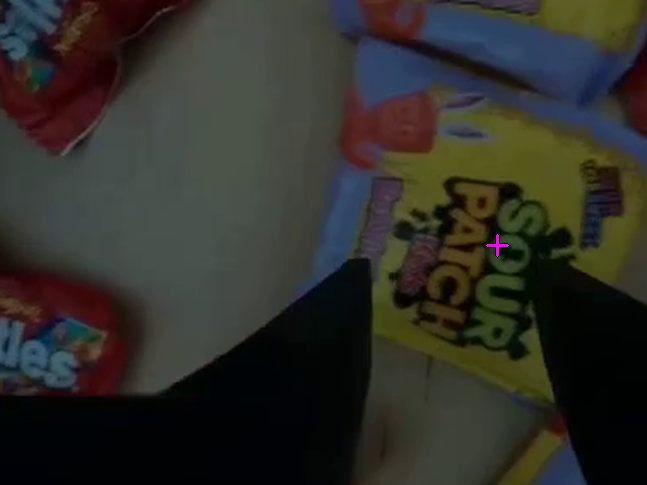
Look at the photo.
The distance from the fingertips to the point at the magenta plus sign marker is 0.020 meters.
